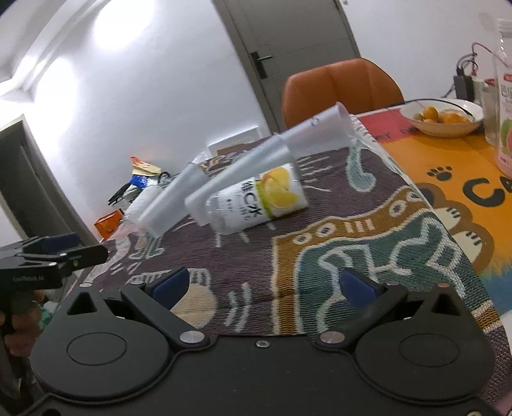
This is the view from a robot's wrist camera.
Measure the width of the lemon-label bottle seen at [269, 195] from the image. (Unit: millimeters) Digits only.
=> 58
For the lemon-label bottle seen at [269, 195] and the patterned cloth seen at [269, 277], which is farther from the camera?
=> lemon-label bottle
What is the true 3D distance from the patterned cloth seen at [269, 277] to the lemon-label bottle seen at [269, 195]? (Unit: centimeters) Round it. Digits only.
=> 10
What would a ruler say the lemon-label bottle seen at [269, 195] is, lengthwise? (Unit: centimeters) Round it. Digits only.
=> 13
